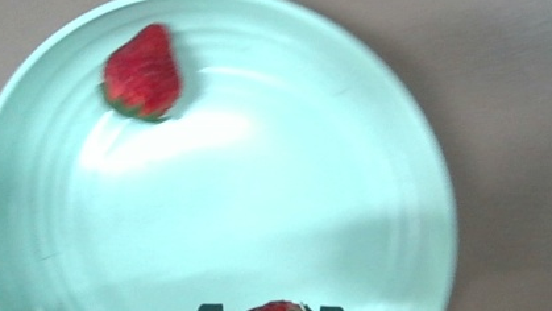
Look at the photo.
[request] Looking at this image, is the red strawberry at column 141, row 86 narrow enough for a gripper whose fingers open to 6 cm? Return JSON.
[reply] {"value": true}
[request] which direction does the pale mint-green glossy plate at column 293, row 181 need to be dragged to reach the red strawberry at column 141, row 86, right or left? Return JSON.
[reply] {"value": "left"}
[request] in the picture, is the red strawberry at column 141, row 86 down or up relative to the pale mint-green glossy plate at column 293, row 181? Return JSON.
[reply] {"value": "up"}
